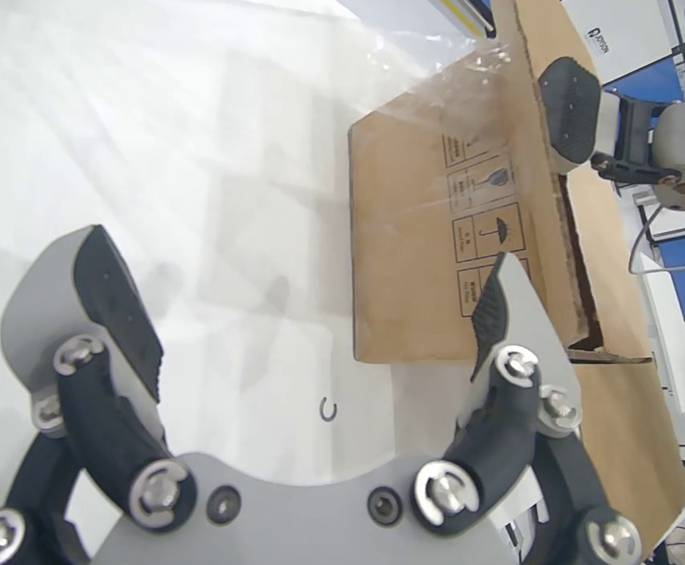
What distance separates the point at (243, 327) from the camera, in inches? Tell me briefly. The range from the camera to the point at (243, 327) is 10.7 in.
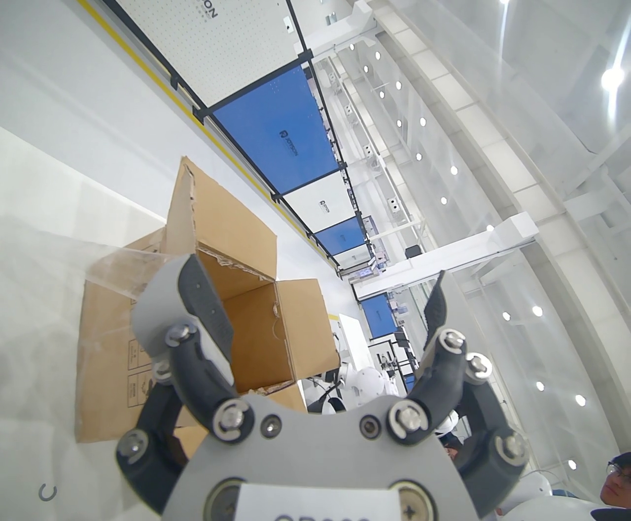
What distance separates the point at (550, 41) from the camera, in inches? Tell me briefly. The range from the camera to the point at (550, 41) is 132.2 in.
